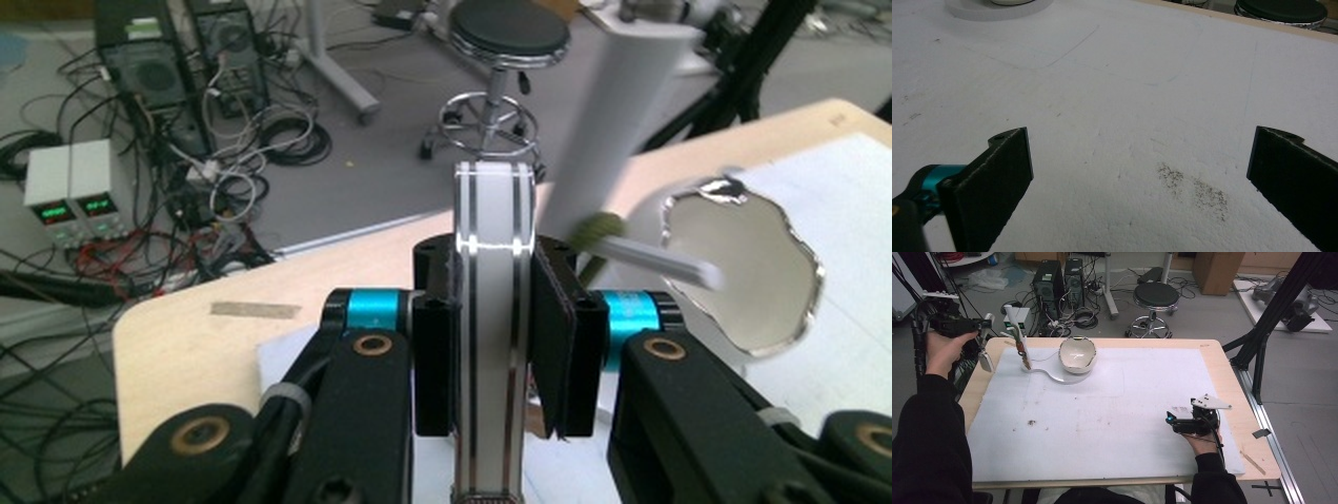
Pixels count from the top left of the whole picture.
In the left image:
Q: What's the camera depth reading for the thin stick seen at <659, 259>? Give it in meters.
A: Estimated at 0.13 metres.
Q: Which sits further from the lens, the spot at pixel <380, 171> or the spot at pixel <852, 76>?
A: My answer is the spot at pixel <852, 76>.
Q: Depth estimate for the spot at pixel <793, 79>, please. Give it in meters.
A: Depth: 2.12 metres.
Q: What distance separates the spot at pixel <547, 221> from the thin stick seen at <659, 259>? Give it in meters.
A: They're about 0.04 metres apart.
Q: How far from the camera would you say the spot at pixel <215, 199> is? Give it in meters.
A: The spot at pixel <215, 199> sits about 1.22 metres away.
